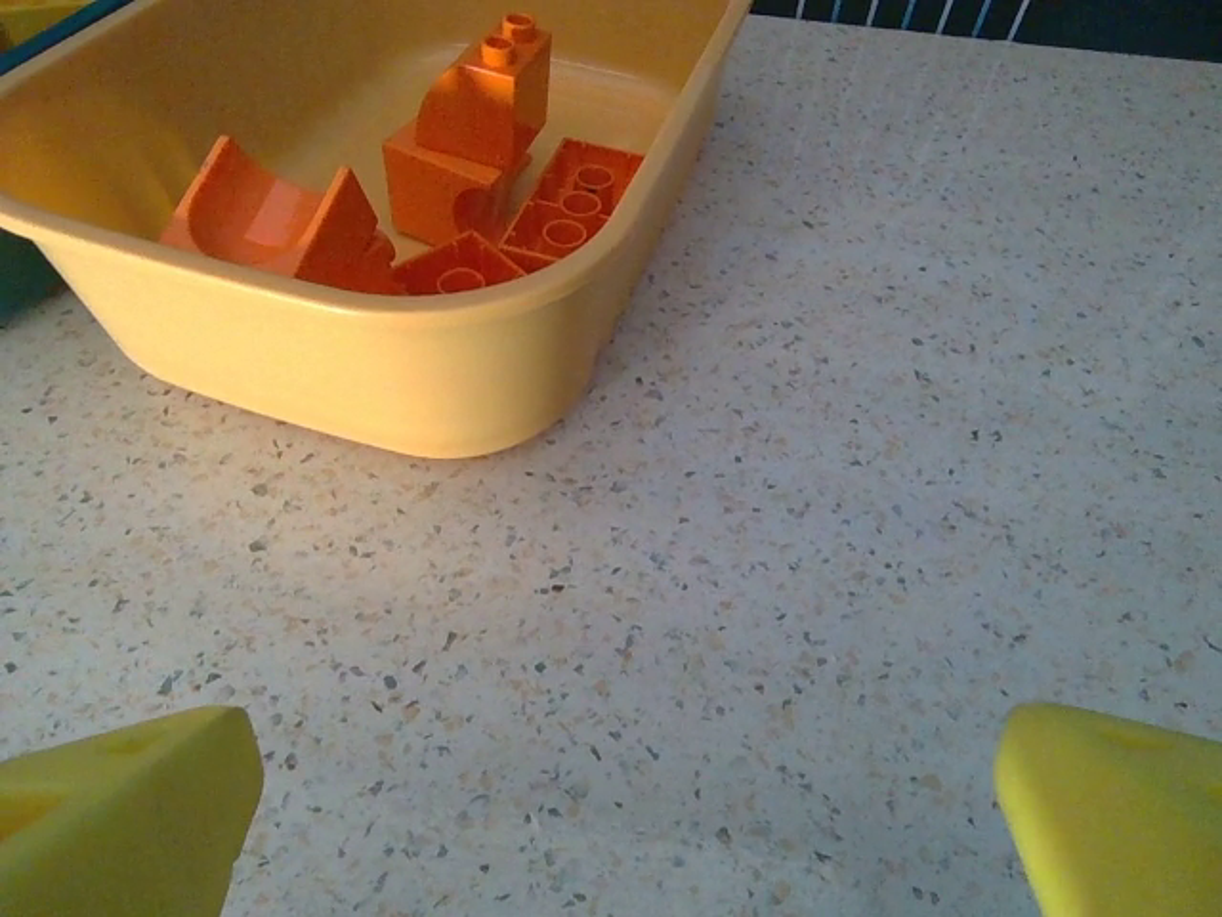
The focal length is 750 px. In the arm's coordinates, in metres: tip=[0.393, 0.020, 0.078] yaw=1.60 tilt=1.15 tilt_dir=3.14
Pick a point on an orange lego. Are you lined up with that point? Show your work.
Orange lego: pixel (239, 214)
Where the gripper would land if it went straight down: (599, 862)
Offset right in the picture ~ -0.082 m
Offset up in the picture ~ 0.110 m
Picture right, in the arm's axes = (cos(yaw), sin(yaw)) = (cos(1.60), sin(1.60)) = (-0.029, 1.000)
Picture up, in the arm's axes = (-sin(yaw), cos(yaw)) = (-1.000, -0.029)
Move = offset right * picture right + offset up * picture up = -0.082 * (-0.029, 1.000) + 0.110 * (-1.000, -0.029) = (-0.108, -0.085) m
Target = tip + move = (0.393, 0.020) + (-0.108, -0.085) = (0.285, -0.065) m
Distance to move = sqrt((-0.108)**2 + (-0.085)**2) = 0.137 m
Lined up (within 0.02 m)? 0.137 >= 0.02, so no
